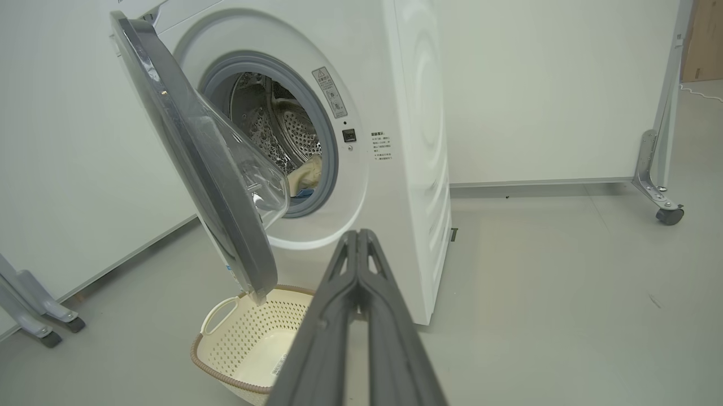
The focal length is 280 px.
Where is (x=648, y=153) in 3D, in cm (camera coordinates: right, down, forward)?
(95.9, -23.8, 88.5)

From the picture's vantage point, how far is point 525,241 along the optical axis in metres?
0.898

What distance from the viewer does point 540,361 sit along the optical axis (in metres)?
0.558

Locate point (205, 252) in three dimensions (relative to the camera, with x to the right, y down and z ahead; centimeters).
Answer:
(-73.2, 13.2, 129.0)

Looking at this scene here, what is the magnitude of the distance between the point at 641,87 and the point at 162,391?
160.6 cm

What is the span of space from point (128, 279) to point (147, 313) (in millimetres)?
386

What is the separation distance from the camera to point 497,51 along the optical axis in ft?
2.865

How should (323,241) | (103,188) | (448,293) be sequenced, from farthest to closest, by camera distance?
(103,188), (448,293), (323,241)

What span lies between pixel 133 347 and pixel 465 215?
1.233 meters

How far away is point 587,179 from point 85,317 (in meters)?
1.968

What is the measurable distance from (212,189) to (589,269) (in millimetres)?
912

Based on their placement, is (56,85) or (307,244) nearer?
(307,244)

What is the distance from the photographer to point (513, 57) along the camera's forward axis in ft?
2.852

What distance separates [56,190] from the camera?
1005mm

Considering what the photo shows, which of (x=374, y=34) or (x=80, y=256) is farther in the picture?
(x=80, y=256)

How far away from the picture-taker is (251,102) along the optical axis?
0.791m

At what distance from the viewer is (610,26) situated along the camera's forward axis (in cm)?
75.5

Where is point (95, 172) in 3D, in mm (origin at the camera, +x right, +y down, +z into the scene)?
(-1096, -214, 1104)

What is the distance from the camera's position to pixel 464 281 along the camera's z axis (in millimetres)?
803

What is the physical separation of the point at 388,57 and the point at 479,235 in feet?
2.464

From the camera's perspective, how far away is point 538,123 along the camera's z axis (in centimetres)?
94.3

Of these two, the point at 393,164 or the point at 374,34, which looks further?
the point at 393,164

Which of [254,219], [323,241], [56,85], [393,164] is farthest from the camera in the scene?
[56,85]
